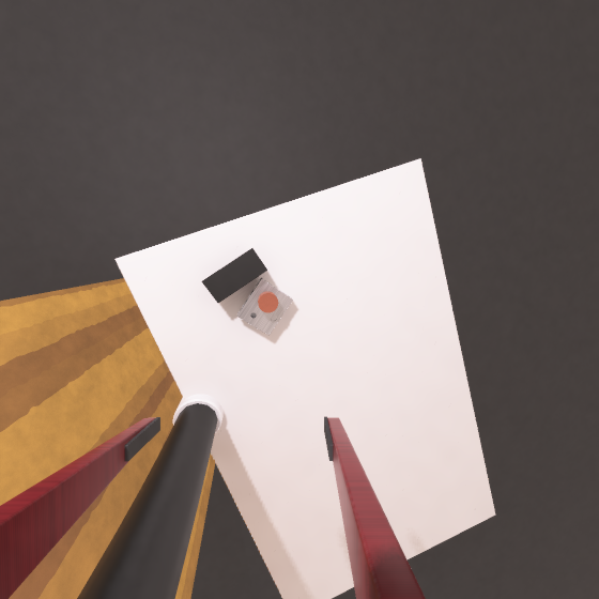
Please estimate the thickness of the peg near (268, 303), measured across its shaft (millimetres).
35 millimetres

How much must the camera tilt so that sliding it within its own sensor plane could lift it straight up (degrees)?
76°

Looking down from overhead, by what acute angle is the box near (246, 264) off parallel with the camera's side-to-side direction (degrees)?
33°

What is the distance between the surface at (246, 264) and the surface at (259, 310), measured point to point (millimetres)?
89 millimetres

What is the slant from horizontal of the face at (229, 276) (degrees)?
0°

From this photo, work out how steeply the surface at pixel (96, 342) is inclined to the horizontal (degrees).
90°

